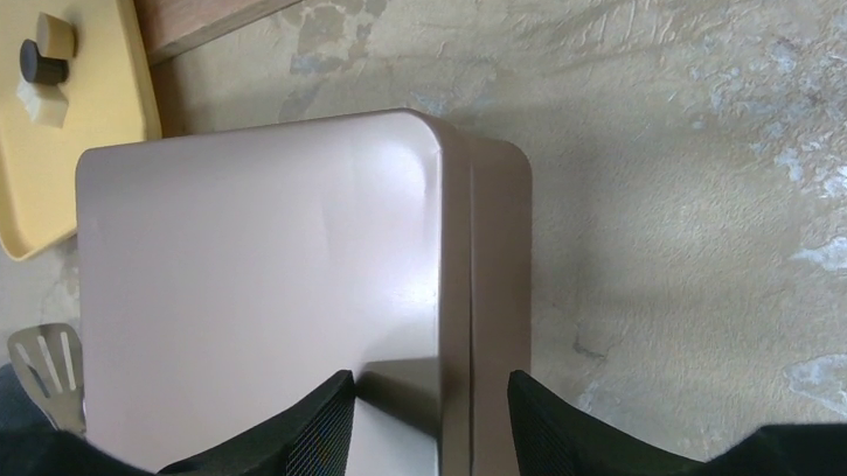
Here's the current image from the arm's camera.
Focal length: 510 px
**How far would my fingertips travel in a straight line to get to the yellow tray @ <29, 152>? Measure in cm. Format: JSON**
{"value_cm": 38.1}

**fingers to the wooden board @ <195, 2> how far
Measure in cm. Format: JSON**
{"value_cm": 23.5}

